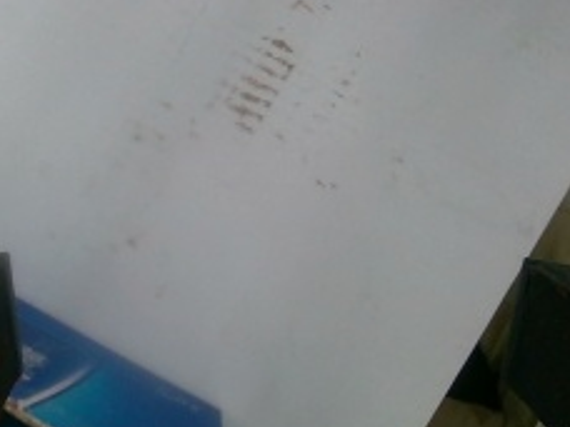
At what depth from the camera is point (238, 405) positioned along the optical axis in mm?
382

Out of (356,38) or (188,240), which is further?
(356,38)

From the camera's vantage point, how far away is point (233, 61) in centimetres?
40.4

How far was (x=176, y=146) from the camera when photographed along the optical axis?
0.39 meters

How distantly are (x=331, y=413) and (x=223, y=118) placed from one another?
22.8cm

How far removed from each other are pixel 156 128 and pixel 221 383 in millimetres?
189

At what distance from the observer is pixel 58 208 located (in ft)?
1.21

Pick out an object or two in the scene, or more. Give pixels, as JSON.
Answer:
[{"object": "box", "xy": [136, 418]}]

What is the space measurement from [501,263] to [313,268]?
0.14 m

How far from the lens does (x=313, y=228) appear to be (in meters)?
0.40

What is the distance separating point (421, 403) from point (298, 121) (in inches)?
8.85

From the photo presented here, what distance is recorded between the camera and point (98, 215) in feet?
1.23

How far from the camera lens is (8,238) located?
36.0 cm

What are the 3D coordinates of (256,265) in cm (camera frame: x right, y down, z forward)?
(-2.1, 3.8, 39.1)

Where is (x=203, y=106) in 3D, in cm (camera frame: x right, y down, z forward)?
(-6.0, -7.8, 39.6)

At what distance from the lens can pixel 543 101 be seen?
432mm

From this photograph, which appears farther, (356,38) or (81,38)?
(356,38)
